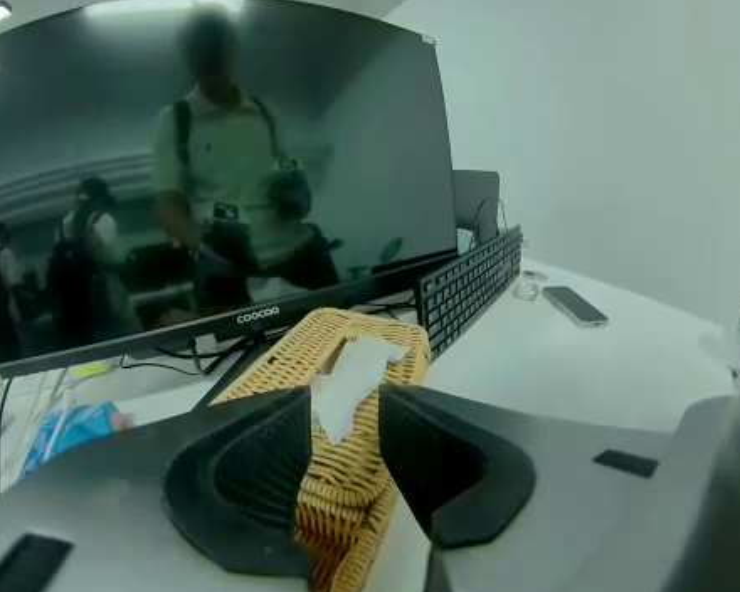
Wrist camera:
Looking through the camera, the large dark monitor at x=202, y=170 is about 179 mm away.
The distance between the lens and the point at x=436, y=317 is 323 mm.
Looking through the camera, the point at x=493, y=101 is about 609 mm away.
